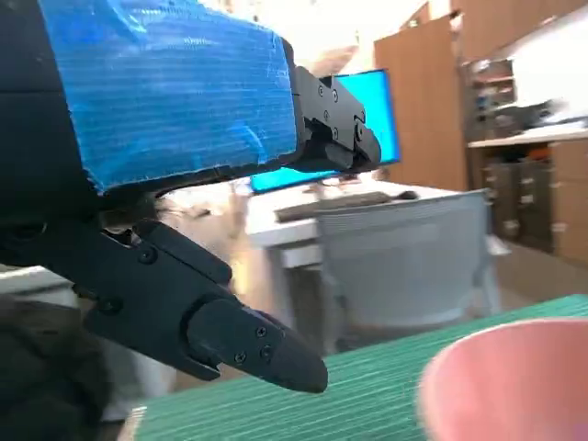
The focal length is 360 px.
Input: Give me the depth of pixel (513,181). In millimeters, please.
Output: About 2818 mm.
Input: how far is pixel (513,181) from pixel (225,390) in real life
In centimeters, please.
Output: Estimated: 306.6 cm.
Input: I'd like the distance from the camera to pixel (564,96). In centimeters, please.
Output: About 264.4 cm.
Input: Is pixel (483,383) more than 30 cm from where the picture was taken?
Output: No.
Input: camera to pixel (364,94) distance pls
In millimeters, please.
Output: Roughly 1334 mm from the viewpoint.
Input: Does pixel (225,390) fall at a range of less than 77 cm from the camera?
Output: Yes.
